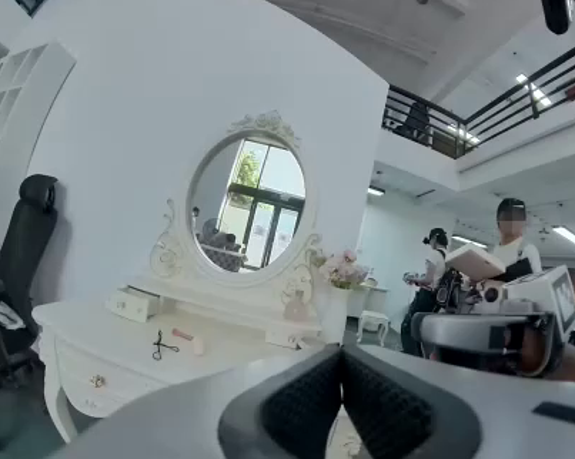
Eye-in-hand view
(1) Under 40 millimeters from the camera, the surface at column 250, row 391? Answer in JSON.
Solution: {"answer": false}
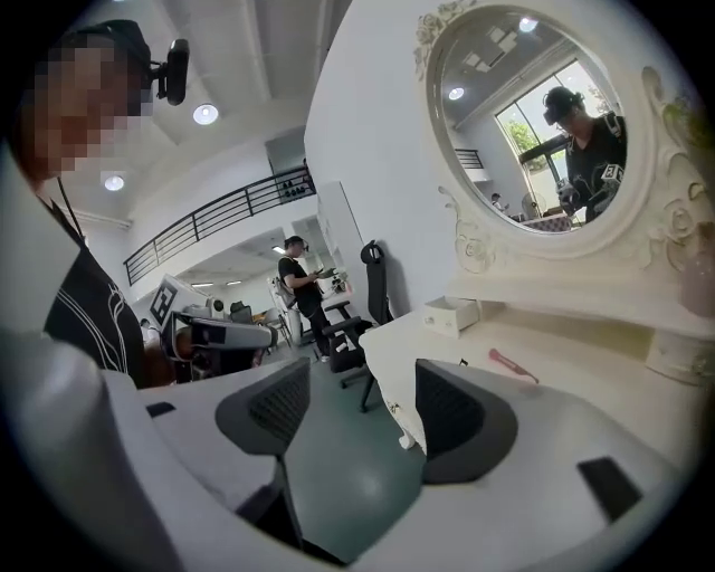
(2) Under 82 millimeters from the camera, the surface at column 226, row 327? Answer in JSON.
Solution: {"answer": false}
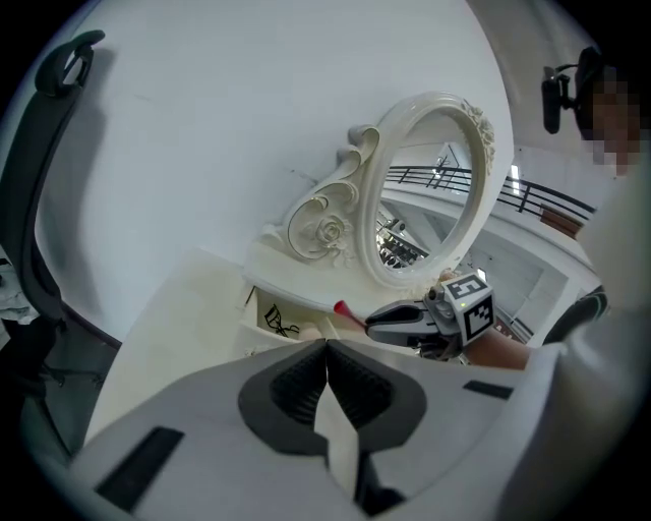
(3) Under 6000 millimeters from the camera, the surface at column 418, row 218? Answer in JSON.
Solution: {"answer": true}
